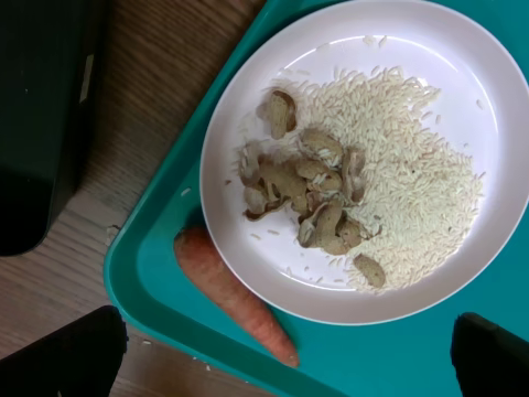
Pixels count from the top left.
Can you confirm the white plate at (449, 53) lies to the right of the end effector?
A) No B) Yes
B)
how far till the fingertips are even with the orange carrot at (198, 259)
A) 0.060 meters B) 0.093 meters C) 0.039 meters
B)
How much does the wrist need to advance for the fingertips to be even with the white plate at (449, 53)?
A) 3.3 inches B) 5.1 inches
B)
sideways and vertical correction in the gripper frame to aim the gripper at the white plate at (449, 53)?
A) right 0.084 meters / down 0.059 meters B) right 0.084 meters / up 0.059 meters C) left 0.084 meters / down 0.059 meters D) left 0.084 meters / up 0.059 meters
B)
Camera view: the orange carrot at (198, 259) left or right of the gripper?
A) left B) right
A)
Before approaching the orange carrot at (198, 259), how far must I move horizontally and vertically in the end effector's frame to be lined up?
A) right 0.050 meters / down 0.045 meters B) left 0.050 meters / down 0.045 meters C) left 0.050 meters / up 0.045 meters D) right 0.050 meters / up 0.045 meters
B)
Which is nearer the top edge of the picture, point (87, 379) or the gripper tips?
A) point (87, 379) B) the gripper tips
B)
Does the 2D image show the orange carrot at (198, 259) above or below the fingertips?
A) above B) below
A)
